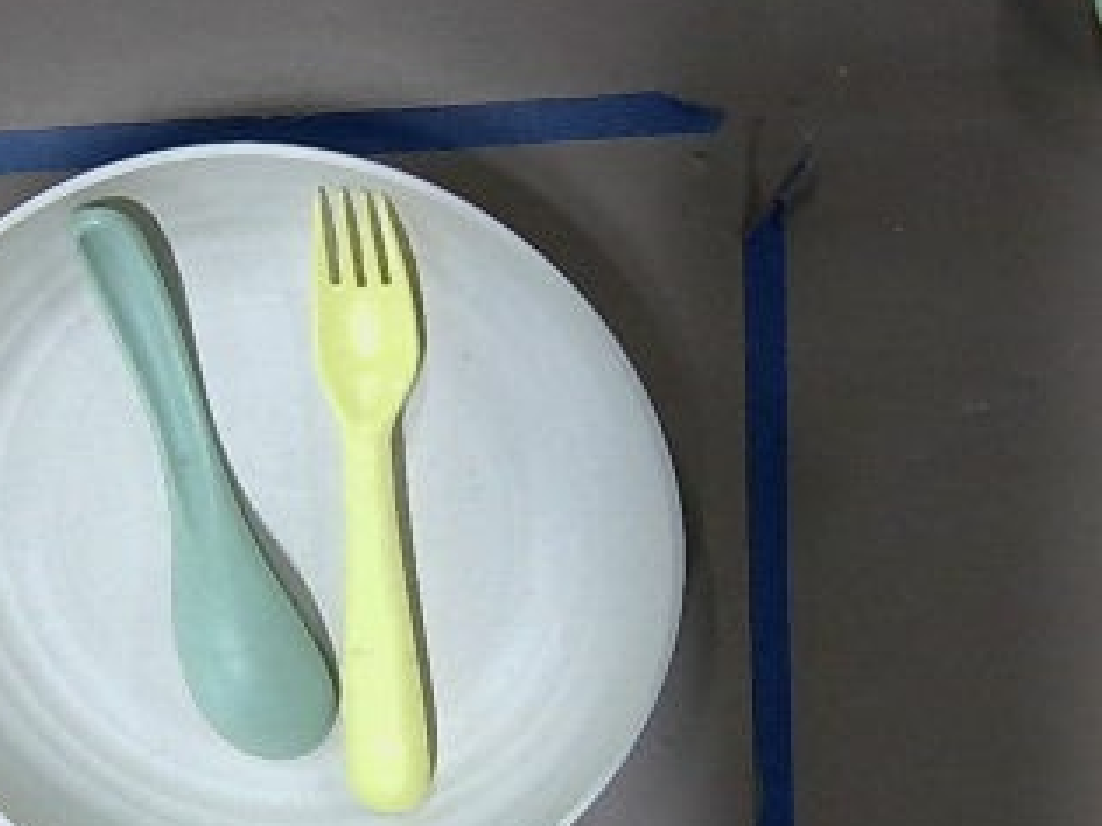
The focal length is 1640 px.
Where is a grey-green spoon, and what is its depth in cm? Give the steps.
Pixel: (253, 663)
Endpoints: (71, 226), (292, 755)
Span in pixels = sqrt((292 - 71)^2 + (755 - 226)^2) = 573 px
Physical span ≈ 15.0 cm
Distance from the camera = focal length * physical span / span in pixels = 1640 * 15.0 / 573 = 42.9 cm
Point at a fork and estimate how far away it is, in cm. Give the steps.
Pixel: (362, 271)
Endpoints: (364, 193), (381, 808)
Span in pixels = sqrt((381 - 364)^2 + (808 - 193)^2) = 615 px
Physical span ≈ 16.0 cm
Distance from the camera = focal length * physical span / span in pixels = 1640 * 16.0 / 615 = 42.7 cm
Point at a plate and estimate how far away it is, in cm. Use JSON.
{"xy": [12, 568], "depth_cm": 42.1}
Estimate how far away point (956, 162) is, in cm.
38.5
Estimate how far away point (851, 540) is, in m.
0.414
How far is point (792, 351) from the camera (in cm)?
40.1
